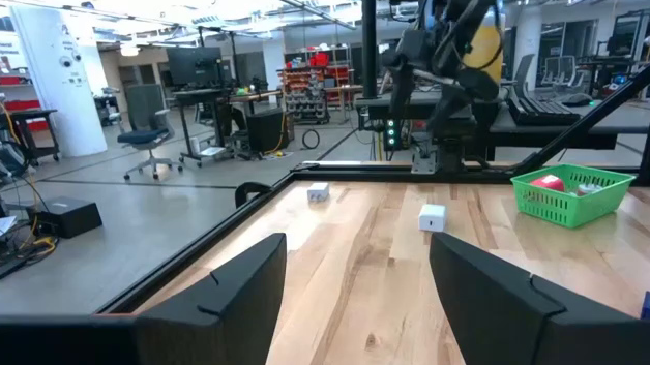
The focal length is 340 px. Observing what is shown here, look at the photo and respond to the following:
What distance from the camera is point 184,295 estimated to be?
0.07 metres

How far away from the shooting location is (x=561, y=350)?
0.05 meters

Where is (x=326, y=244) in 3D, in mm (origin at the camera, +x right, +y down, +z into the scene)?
(2, 94, 509)

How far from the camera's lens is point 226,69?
413.3cm

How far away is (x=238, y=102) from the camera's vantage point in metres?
4.73

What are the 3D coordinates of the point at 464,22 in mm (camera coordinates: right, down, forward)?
(191, -220, 455)

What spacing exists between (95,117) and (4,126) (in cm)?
262.8

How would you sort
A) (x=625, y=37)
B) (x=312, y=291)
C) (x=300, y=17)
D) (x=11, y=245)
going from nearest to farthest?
1. (x=312, y=291)
2. (x=11, y=245)
3. (x=625, y=37)
4. (x=300, y=17)

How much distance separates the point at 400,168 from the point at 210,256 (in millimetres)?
483

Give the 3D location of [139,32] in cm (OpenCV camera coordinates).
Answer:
(-270.2, -218.3, 489.5)

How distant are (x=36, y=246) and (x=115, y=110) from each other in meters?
3.41

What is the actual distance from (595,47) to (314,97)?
11.328ft

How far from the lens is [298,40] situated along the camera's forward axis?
4843 mm

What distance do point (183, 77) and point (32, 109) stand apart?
2.86 meters

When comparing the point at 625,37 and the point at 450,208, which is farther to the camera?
the point at 625,37

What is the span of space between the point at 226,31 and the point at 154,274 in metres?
4.97

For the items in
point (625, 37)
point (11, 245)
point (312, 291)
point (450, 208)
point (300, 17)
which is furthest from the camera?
point (300, 17)

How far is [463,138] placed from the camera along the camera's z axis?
2.277 feet

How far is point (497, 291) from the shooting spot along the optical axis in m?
0.07

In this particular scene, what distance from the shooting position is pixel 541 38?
380.8 cm

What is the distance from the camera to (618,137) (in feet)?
2.76

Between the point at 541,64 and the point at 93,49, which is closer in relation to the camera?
the point at 541,64

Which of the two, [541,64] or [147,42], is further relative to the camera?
[147,42]
